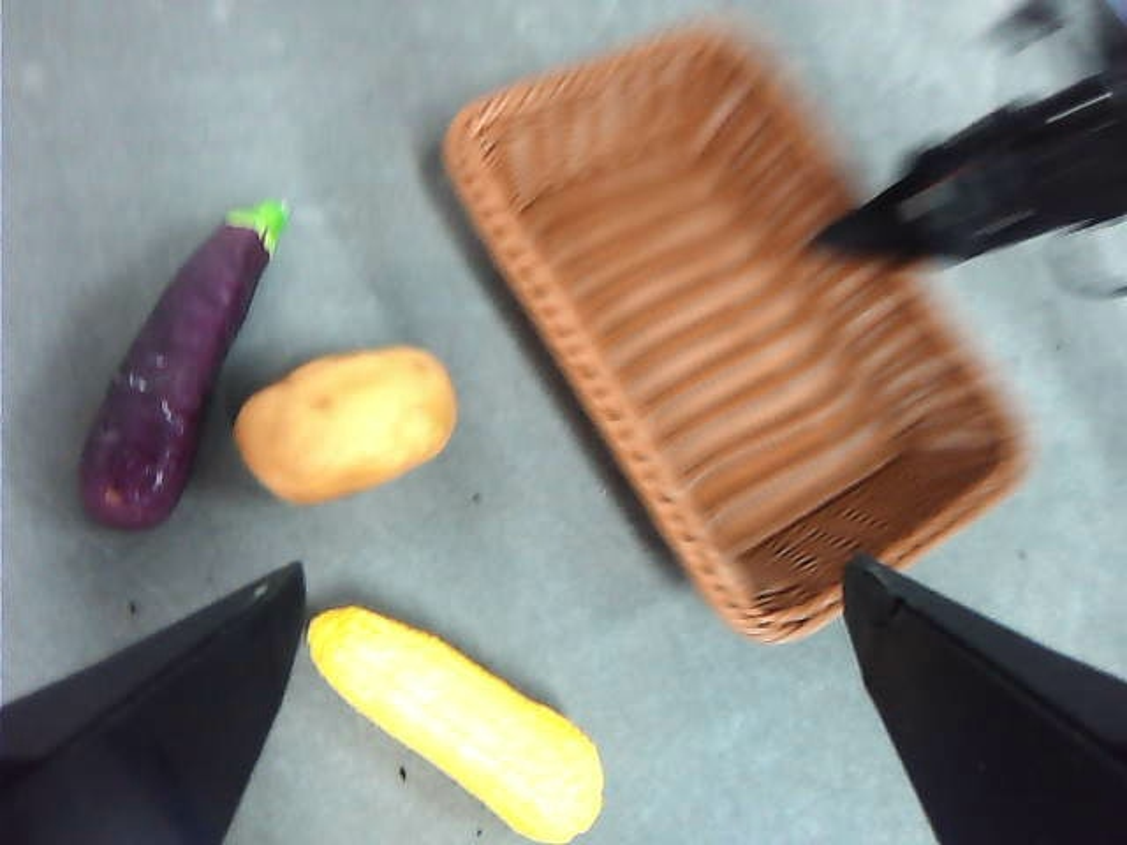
1. A horizontal scan of the image sees the potato at (354, 418) before the dark purple eggplant at (143, 440). At which edge, right or left, does the scan finish?
left
2. To have a horizontal scan of the image reach the dark purple eggplant at (143, 440) only after the potato at (354, 418), should it begin at the left or right edge?
right
3. A card covers exactly one half of the image, right or left. Which half must it be if the part of the brown wicker basket at (796, 418) is showing?
left
